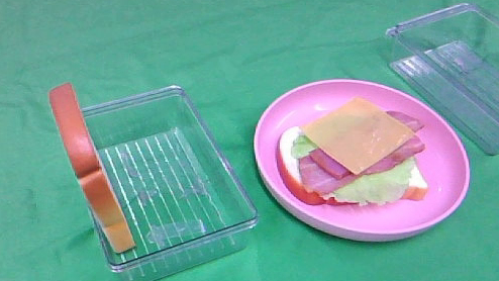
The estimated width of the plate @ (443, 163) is 20.8 cm.
